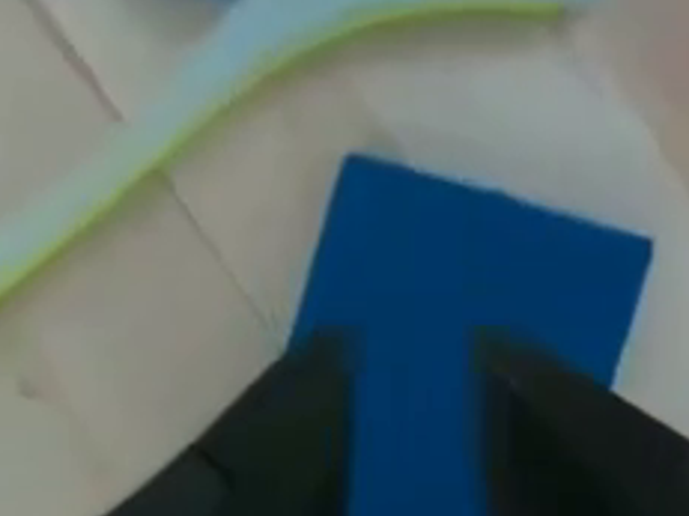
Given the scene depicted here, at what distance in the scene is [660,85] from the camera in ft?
0.671

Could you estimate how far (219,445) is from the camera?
76 millimetres

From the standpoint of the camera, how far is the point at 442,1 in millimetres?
195

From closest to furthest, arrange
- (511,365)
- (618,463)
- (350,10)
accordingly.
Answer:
(618,463)
(511,365)
(350,10)

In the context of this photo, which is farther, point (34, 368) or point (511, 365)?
point (34, 368)

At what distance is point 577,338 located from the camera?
7.87 inches

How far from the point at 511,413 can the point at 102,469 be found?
0.496 feet

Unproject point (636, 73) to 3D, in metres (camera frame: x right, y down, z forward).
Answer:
(0.062, -0.039, 0.205)

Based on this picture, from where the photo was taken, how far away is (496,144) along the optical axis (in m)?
0.208

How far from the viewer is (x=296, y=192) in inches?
8.32

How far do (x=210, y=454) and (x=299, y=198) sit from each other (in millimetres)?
140

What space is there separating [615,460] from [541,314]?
5.03 inches

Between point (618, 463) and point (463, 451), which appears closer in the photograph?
point (618, 463)

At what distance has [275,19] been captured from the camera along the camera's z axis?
0.199 metres

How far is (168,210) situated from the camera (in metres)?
0.214

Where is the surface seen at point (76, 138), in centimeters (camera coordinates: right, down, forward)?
(-6.0, -2.7, 21.2)

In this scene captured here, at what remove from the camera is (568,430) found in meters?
0.079

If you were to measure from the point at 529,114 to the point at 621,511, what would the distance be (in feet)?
0.487

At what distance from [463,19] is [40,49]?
93 millimetres

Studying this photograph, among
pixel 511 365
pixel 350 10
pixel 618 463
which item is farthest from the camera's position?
pixel 350 10

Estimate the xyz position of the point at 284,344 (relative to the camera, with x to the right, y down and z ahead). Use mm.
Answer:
(-13, 19, 215)

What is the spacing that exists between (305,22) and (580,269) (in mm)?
76
